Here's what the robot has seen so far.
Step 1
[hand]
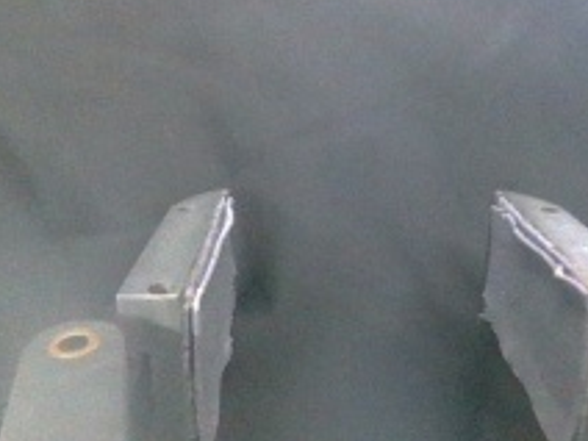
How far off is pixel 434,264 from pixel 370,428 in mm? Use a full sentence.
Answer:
Measured point to point, pixel 370,428 and pixel 434,264 are 40 millimeters apart.
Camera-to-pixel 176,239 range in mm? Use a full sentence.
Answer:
Relative to the camera, pixel 176,239 sits at a depth of 86 millimeters.
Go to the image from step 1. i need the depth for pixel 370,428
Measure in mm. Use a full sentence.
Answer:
The z-distance from the camera to pixel 370,428 is 117 millimeters.
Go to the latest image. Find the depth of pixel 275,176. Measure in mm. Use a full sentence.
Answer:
The camera sees pixel 275,176 at a depth of 157 millimeters.
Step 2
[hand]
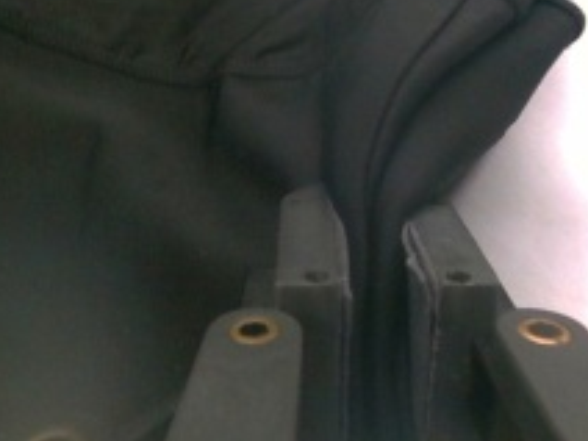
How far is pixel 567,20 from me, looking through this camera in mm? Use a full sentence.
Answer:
In this image, the depth of pixel 567,20 is roughly 119 millimeters.
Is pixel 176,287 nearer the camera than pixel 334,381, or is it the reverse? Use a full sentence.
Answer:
Comparing pixel 176,287 with pixel 334,381, the nearer to the camera is pixel 334,381.
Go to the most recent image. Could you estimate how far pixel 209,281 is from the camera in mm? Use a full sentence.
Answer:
From where the picture was taken, pixel 209,281 is about 154 millimeters away.
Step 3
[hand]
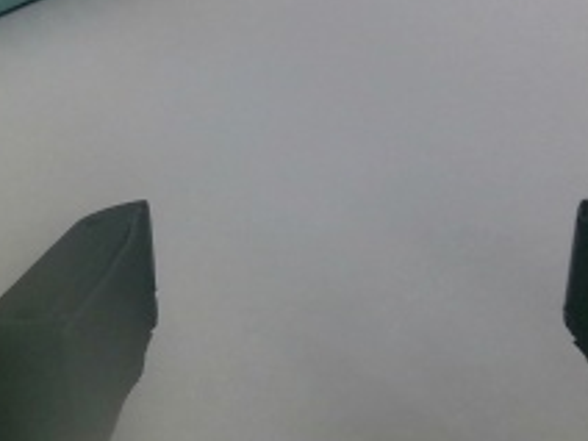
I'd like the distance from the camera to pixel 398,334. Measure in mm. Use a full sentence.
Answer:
The photo places pixel 398,334 at a depth of 176 millimeters.
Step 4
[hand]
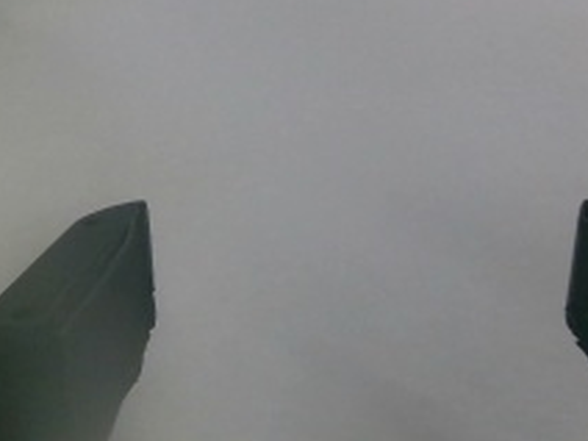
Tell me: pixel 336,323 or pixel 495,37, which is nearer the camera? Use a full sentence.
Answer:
Between pixel 336,323 and pixel 495,37, the one more in the foreground is pixel 336,323.
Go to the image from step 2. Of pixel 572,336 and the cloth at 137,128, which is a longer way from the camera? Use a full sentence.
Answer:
Checking pixel 572,336 against the cloth at 137,128, the farther from the camera turns out to be the cloth at 137,128.
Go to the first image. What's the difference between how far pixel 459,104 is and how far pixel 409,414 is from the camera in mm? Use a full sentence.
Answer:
How much farther pixel 459,104 is than pixel 409,414 from the camera: 44 millimeters.
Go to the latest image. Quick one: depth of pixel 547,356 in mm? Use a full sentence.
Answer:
Pixel 547,356 lies at roughly 158 millimeters from the camera.
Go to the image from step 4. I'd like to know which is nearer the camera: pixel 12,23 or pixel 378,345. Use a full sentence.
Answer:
Between pixel 12,23 and pixel 378,345, the one closer to the camera is pixel 378,345.
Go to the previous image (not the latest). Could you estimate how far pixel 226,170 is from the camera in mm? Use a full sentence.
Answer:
Looking through the camera, pixel 226,170 is about 229 millimeters away.
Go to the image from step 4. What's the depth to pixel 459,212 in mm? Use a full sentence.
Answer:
The distance between the lens and pixel 459,212 is 193 millimeters.
